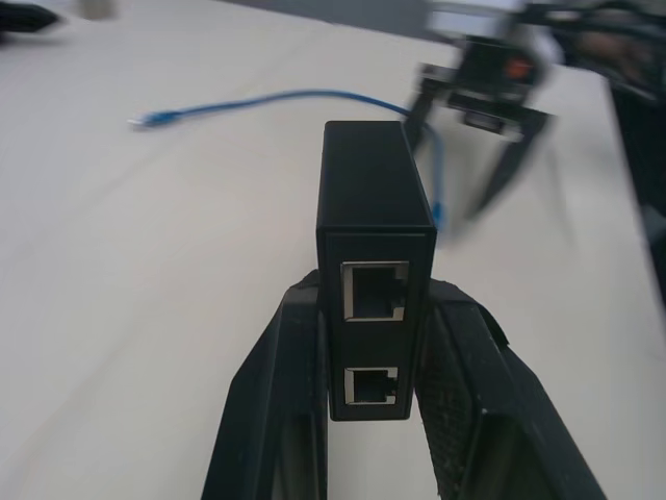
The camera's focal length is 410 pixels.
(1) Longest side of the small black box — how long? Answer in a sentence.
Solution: The span of the small black box along its longest direction is 7.2 cm.
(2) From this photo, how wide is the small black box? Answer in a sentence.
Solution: The estimated width of the small black box is 2.0 cm.
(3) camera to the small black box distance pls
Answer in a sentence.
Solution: The camera sees the small black box at a depth of 7.1 cm.
